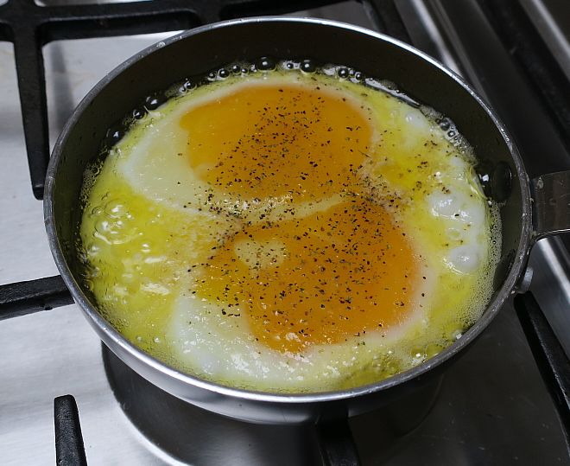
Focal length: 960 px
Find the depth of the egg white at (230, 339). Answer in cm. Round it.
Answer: The depth is 26 cm.
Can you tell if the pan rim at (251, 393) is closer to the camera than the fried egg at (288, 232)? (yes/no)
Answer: Yes.
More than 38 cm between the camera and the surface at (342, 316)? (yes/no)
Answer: No.
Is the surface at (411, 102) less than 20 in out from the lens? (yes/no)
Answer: Yes.
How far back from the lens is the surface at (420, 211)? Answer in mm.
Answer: It's 281 mm away.
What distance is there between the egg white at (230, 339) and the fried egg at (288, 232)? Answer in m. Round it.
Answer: approx 0.04 m
